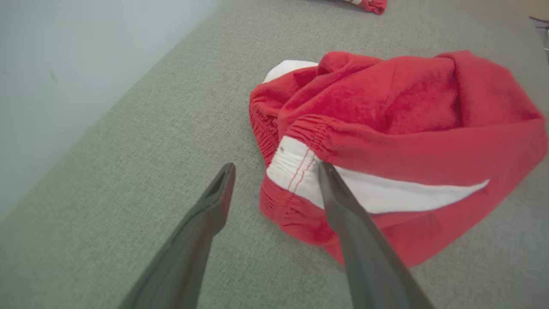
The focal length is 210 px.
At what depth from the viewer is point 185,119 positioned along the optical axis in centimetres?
20.4

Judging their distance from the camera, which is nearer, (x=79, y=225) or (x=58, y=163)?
(x=79, y=225)

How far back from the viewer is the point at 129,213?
0.527 feet

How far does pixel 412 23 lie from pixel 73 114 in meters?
0.520

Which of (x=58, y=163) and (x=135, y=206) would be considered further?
(x=58, y=163)

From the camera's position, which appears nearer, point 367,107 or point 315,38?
point 367,107

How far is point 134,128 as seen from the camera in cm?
20.6

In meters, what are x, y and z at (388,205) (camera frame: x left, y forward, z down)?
(-0.062, 0.112, 0.023)

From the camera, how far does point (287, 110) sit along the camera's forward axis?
0.135m

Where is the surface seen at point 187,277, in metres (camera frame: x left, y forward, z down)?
(0.026, 0.061, 0.034)

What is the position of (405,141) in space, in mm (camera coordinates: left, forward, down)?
(-65, 103, -11)

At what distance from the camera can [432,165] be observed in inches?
4.06

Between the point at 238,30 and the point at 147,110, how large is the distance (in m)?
0.163

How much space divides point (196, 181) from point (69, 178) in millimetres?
126

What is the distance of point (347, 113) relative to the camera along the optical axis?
12.0 centimetres

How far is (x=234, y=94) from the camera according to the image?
0.217 metres

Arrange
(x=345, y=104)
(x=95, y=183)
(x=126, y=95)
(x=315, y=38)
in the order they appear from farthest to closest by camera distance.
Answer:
(x=315, y=38), (x=126, y=95), (x=95, y=183), (x=345, y=104)

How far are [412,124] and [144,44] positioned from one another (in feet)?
1.456

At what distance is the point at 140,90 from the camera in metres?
0.239

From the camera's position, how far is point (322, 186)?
102 mm

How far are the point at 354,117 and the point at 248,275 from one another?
121mm

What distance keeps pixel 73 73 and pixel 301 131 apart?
14.80 inches

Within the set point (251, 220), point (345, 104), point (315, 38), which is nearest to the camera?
point (345, 104)
